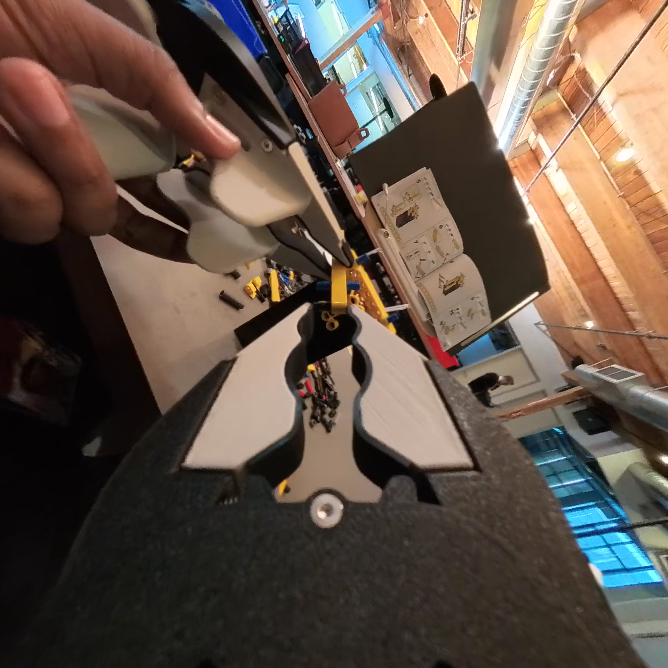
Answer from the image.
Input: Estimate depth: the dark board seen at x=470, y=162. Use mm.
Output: 548 millimeters
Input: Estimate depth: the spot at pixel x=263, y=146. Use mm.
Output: 124 millimeters
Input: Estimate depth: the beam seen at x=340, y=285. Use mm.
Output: 157 millimeters
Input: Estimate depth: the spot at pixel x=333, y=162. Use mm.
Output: 1918 millimeters
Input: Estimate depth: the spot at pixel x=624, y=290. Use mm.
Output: 3776 millimeters
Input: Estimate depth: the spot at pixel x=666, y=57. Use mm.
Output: 2332 millimeters
